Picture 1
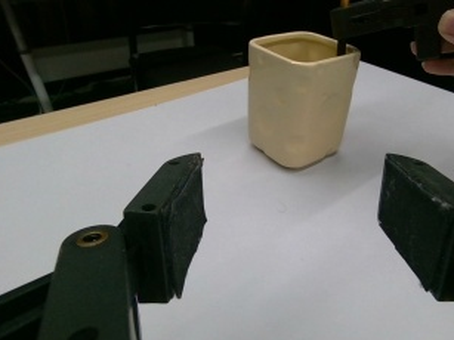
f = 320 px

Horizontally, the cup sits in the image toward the right.
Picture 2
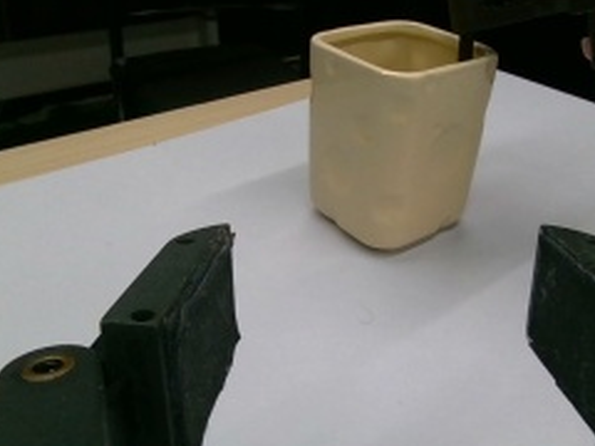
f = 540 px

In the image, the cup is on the right.
